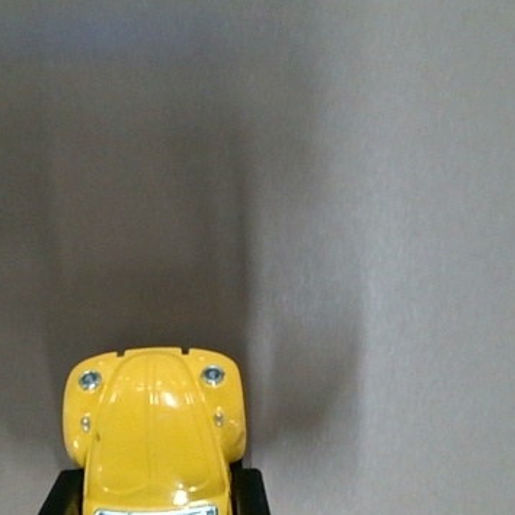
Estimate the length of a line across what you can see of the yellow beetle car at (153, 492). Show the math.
Real size ≈ 3.2 cm
Edges: (85, 492), (229, 492)
Apparent size = 229 − 85 = 144 px
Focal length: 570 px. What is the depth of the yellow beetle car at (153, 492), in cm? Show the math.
Depth = focal length × real size / apparent size = 570 × 3.2 / 144 = 12.7 cm
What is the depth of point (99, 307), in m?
0.152
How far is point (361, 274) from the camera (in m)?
0.147
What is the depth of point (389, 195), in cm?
14.3
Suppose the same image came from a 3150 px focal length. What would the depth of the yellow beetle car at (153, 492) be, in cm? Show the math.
Depth = focal length × real size / apparent size = 3150 × 3.2 / 144 = 70.0 cm
